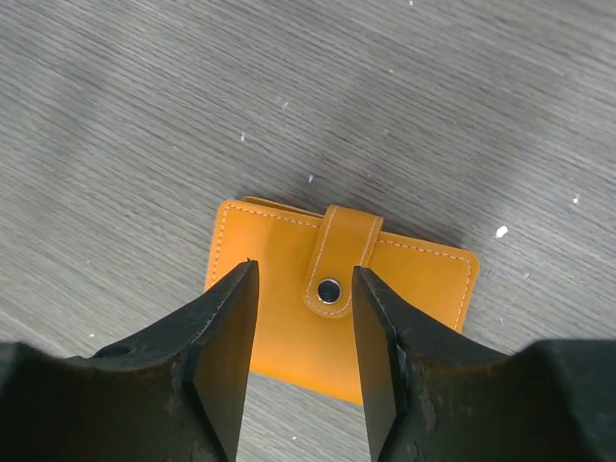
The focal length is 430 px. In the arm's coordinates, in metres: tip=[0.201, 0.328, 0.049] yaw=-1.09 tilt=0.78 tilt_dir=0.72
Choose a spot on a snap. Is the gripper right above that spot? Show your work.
Snap: at (329, 290)
Going straight down, the gripper lands at: (311, 266)
Gap right in the image ≈ 0.008 m
Gap up in the image ≈ -0.009 m
Image right, in the arm's axes = (cos(yaw), sin(yaw)) = (cos(-1.09), sin(-1.09)) = (0.462, -0.887)
Image up, in the arm's axes = (-sin(yaw), cos(yaw)) = (0.887, 0.462)
Move = gap right * image right + gap up * image up = 0.008 * (0.462, -0.887) + (-0.009) * (0.887, 0.462) = (-0.004, -0.011) m
New position = tip + move = (0.201, 0.328) + (-0.004, -0.011) = (0.197, 0.317) m
Length of the move = sqrt((-0.004)^2 + (-0.011)^2) = 0.012 m
Lined up (within 0.02 m)? 0.012 < 0.02, so yes
